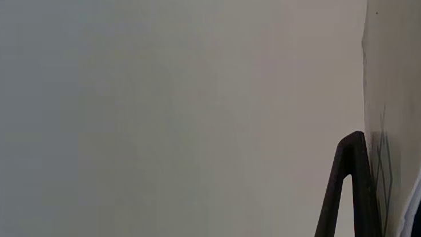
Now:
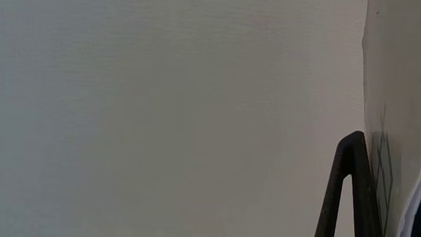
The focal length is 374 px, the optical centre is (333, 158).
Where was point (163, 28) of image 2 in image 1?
out of view
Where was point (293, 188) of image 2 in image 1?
[239, 107]
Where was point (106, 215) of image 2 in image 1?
[34, 104]
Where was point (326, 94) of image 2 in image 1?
[282, 7]
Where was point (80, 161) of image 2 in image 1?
[25, 18]
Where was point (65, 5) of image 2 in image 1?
out of view
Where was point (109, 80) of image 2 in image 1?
out of view
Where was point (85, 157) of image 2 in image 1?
[34, 14]
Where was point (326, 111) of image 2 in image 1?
[280, 25]
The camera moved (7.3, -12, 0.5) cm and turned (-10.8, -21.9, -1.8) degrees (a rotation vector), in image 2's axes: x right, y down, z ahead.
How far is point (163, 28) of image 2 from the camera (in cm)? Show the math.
In image 1: out of view, so can't triangulate
Depth by eye ≈ 18.5 cm
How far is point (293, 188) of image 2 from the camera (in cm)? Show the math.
In image 1: (239, 107)
Lens distortion: small
With the camera's turn undone = (239, 107) rotated by (10.8, 21.9, 1.8) degrees = (387, 33)
Disparity in y = 33 − 188 = -155 px
Pixels from centre = 33 − 158 = -125 px
Depth = (focal length × move down − pixels from centre × move ahead) / disparity = (374 × (-12) − (-125) × 0.5) / (-155) = (-4488 − (-62.5)) / (-155) = -4425.5 / (-155) = 28.6 cm
